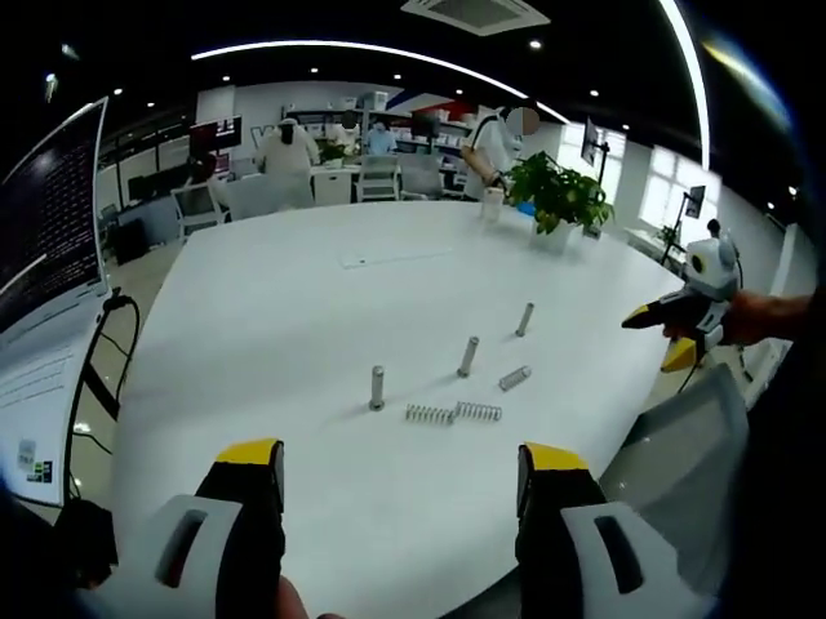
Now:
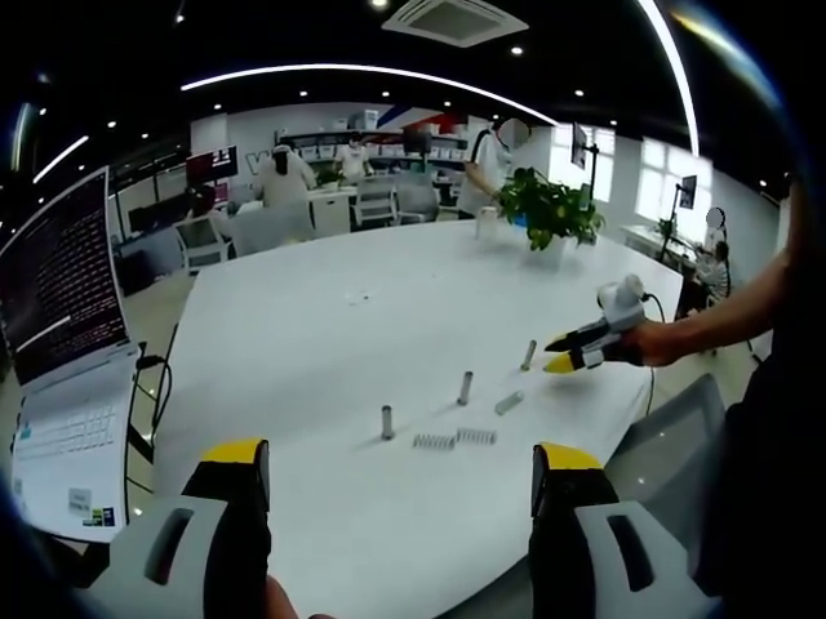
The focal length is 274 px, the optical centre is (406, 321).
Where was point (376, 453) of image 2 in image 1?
[364, 424]
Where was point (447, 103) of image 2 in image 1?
[459, 91]
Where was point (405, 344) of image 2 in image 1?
[402, 310]
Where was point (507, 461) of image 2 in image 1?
[512, 442]
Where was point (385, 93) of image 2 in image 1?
[396, 76]
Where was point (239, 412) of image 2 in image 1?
[214, 370]
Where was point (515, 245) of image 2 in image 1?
[520, 229]
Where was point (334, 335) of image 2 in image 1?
[326, 297]
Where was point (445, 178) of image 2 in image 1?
[450, 165]
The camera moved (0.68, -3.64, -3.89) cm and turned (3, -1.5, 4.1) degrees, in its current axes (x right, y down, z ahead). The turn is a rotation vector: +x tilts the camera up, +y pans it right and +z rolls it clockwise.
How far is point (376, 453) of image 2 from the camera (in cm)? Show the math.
In image 1: (364, 424)
Lens distortion: too large to triangulate
Estimated depth ≈ 30.8 cm
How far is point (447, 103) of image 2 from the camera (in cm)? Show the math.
In image 1: (459, 91)
Lens distortion: too large to triangulate
Estimated depth ≈ 483.3 cm
